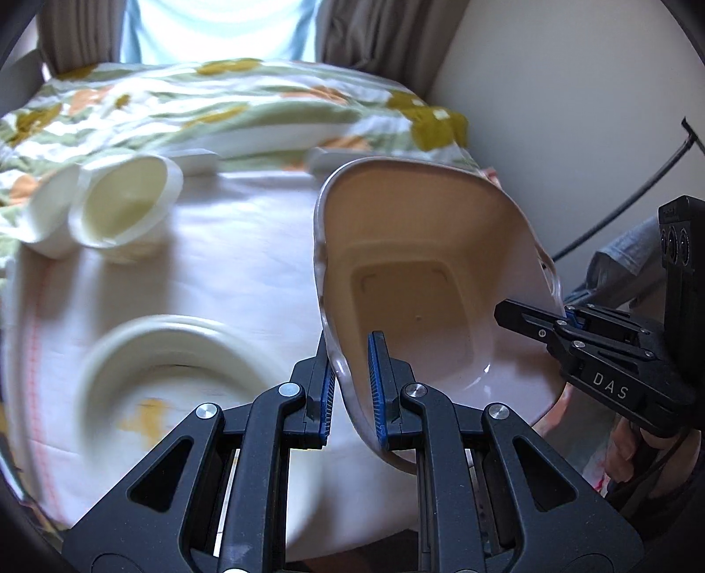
Could you estimate how far pixel column 489, row 152 is from the camera? (in millimeters) 886 mm.
Please determine whether pixel column 461, row 79 is closer to the camera than pixel column 403, row 478. No.
Relative to pixel column 362, row 189, how far back does pixel column 131, row 257 sit? (in millimeters) 47 mm.
